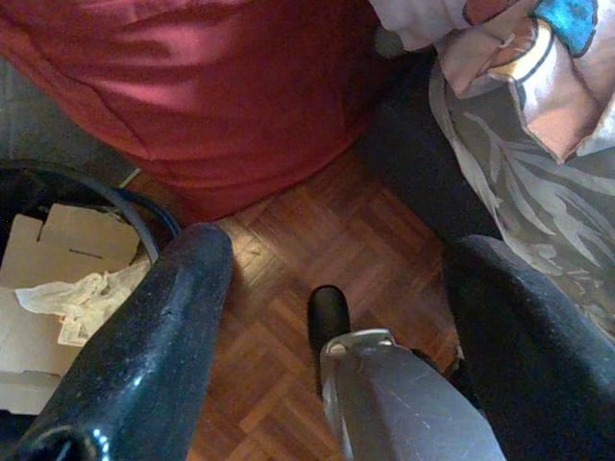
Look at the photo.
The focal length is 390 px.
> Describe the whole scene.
Two dark gripper fingers are open above a brown parquet floor, with a grey and black object between them. A dark bin holding cardboard and crumpled pale material is on the left, and a large red fabric item is at the top. Patterned fabrics, one of them grey with a leaf design, hang on the right.
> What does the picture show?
It shows a downward view past two dark gripper fingers to a wooden floor, with a bin, a red cloth-covered object and patterned fabrics around it.
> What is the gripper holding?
The gripper isn't holding anything.
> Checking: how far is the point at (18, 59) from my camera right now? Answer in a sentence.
From where the picture was taken, the point at (18, 59) is about 25.0 cm away.
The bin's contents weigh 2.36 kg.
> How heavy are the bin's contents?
The bin's contents weigh 2.36 kg.
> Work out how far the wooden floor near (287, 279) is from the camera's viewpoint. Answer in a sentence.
Measured from the camera, the wooden floor near (287, 279) is 66.7 cm away.
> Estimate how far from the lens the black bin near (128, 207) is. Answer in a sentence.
The black bin near (128, 207) has a depth from the camera of 39.5 cm.
